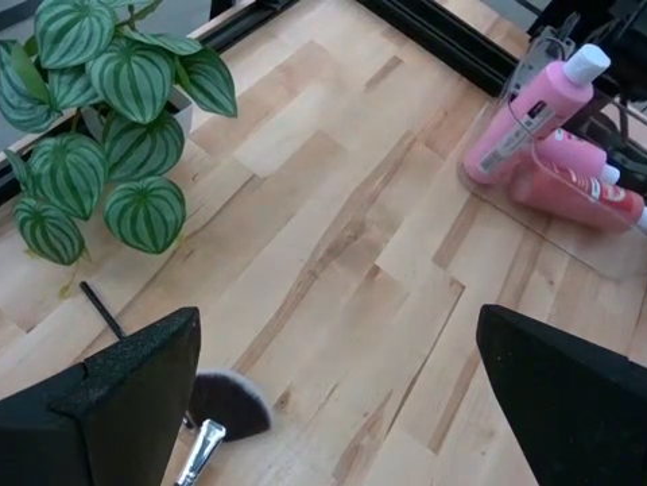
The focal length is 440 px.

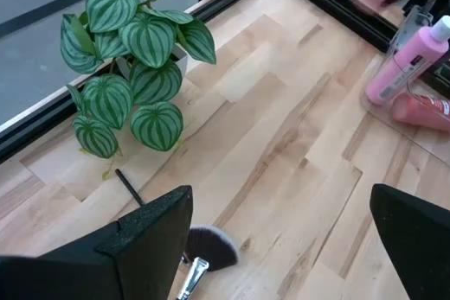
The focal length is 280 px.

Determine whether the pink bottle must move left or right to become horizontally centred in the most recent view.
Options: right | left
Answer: left
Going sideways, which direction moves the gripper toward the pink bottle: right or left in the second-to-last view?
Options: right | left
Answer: right
